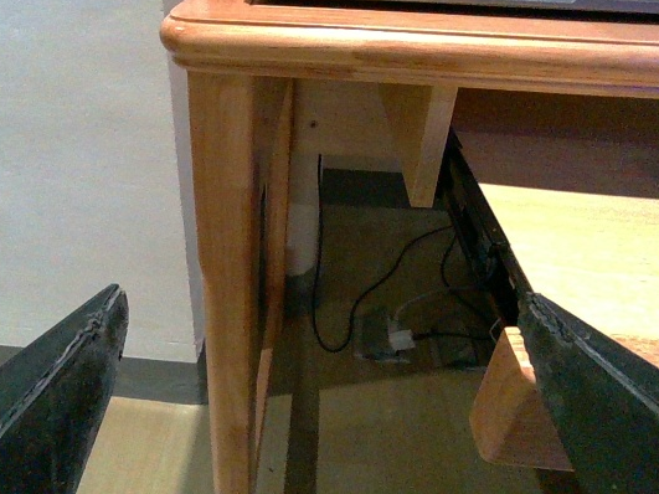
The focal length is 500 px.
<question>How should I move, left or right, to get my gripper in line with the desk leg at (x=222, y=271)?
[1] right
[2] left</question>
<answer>[2] left</answer>
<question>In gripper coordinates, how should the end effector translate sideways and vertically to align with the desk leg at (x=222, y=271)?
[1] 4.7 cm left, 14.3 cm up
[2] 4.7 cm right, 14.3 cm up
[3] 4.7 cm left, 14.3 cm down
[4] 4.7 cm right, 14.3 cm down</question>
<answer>[3] 4.7 cm left, 14.3 cm down</answer>
